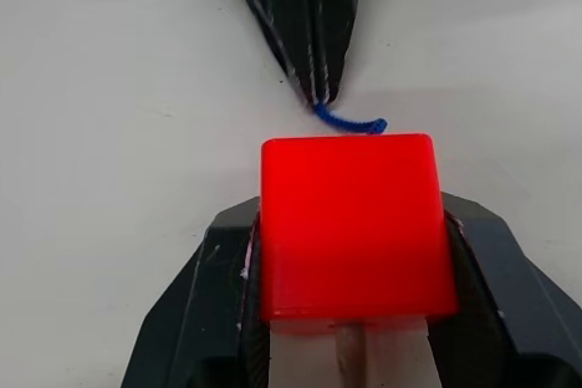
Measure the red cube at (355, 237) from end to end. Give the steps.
Actual size ~ 2.9 cm
Edges: (350, 137), (360, 320)
Apparent size = sqrt((360 - 350)**2 + (320 - 137)**2) = 183 px
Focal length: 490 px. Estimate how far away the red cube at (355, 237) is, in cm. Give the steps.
Distance = focal length * actual size / apparent size = 490 * 2.9 / 183 = 7.8 cm
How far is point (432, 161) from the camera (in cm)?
7.9
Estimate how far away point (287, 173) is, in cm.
8.0
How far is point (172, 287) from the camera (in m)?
0.068
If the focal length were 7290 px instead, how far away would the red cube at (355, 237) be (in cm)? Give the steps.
Distance = focal length * actual size / apparent size = 7290 * 2.9 / 183 = 115.5 cm
